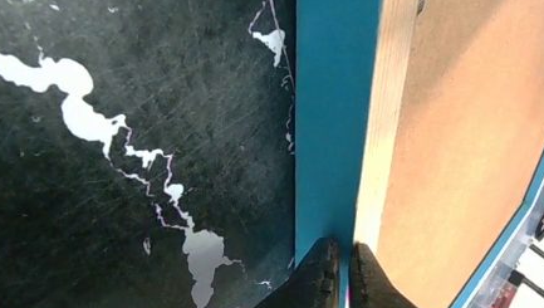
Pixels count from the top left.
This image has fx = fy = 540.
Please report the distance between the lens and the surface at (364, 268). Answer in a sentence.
The surface at (364, 268) sits about 114 mm away.
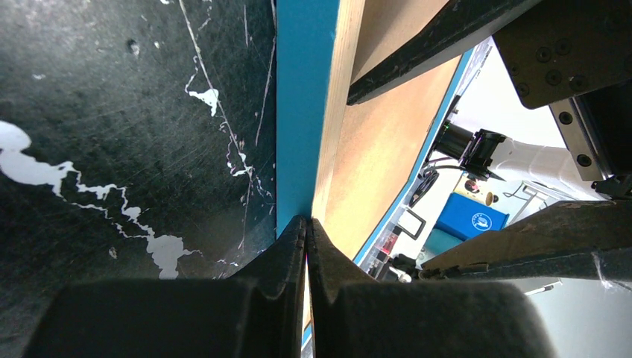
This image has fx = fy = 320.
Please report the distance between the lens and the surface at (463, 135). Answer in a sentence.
The surface at (463, 135) sits about 629 mm away.
